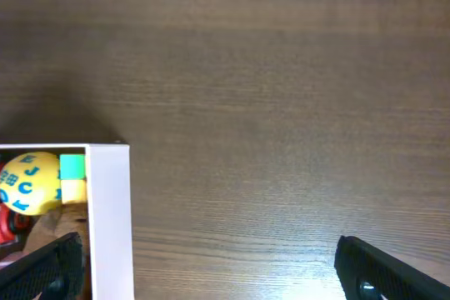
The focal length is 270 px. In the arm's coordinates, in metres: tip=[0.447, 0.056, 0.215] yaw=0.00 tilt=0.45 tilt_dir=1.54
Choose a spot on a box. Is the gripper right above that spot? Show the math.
Box: at (107, 155)
Where the gripper would land: (211, 182)
Offset right in the picture ≈ -0.096 m
Offset up in the picture ≈ 0.031 m
Picture right, in the arm's axes = (cos(yaw), sin(yaw)) = (cos(0.00), sin(0.00)) = (1.000, 0.000)
Picture up, in the arm's axes = (-sin(yaw), cos(yaw)) = (0.000, 1.000)
Move = offset right * picture right + offset up * picture up = -0.096 * (1.000, 0.000) + 0.031 * (0.000, 1.000) = (-0.096, 0.031) m
New position = tip + move = (0.447, 0.056) + (-0.096, 0.031) = (0.351, 0.087) m
Length of the move = sqrt((-0.096)^2 + 0.031^2) = 0.101 m
Lined up (within 0.02 m)? 0.101 >= 0.02, so no
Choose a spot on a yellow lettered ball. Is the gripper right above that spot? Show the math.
Yellow lettered ball: at (27, 180)
Where the gripper would land: (211, 182)
Offset right in the picture ≈ -0.172 m
Offset up in the picture ≈ 0.007 m
Picture right, in the arm's axes = (cos(yaw), sin(yaw)) = (cos(0.00), sin(0.00)) = (1.000, 0.000)
Picture up, in the arm's axes = (-sin(yaw), cos(yaw)) = (0.000, 1.000)
Move = offset right * picture right + offset up * picture up = -0.172 * (1.000, 0.000) + 0.007 * (0.000, 1.000) = (-0.172, 0.007) m
New position = tip + move = (0.447, 0.056) + (-0.172, 0.007) = (0.275, 0.063) m
Length of the move = sqrt((-0.172)^2 + 0.007^2) = 0.172 m
Lined up (within 0.02 m)? 0.172 >= 0.02, so no
